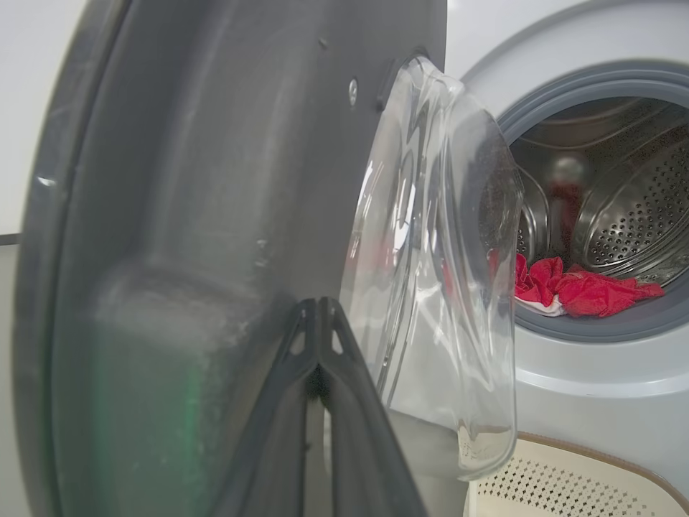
1. Identify whichever of the surface at [675, 183] and the surface at [584, 278] lies farther from the camera.
surface at [675, 183]
2. Would you say the surface at [670, 61] sits under 20 inches away from the camera? Answer yes or no.
Yes
3. How far does the camera sit from the surface at [596, 233] in inches? Just the number.
28.3
